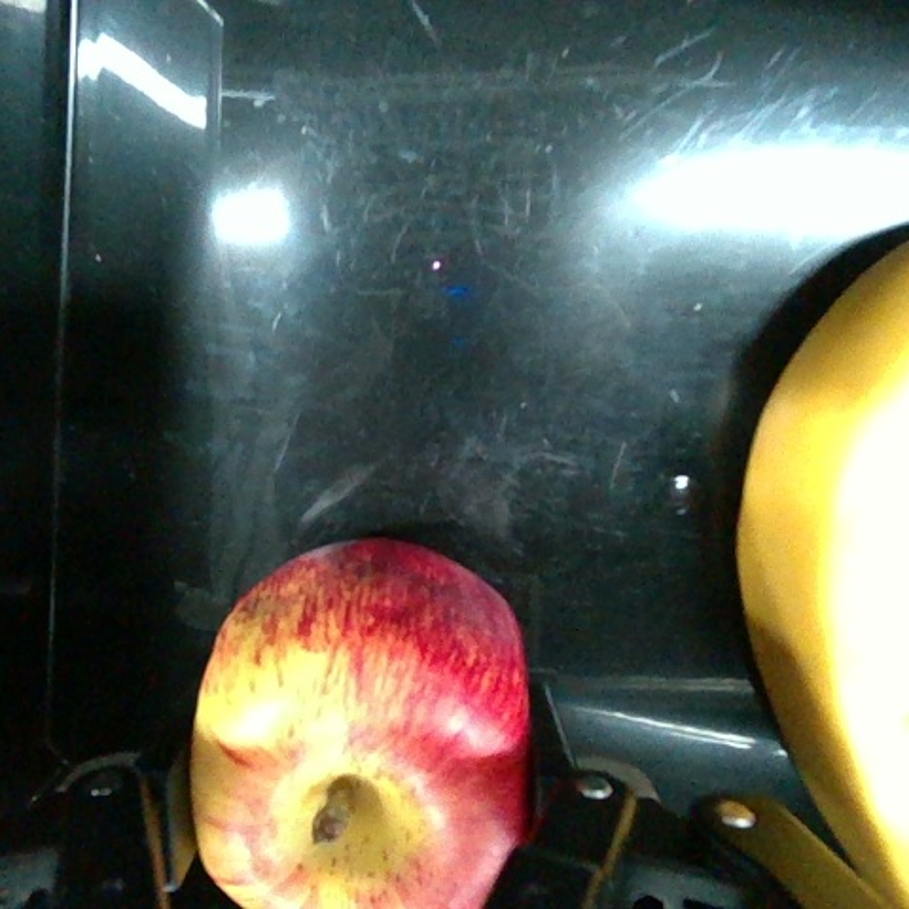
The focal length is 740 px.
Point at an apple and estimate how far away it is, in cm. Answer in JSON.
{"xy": [360, 758], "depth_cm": 12.0}
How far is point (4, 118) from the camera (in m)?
0.14
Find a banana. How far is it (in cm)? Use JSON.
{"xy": [883, 453], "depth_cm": 12.4}
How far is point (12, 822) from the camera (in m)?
0.11
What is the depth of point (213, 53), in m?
0.15
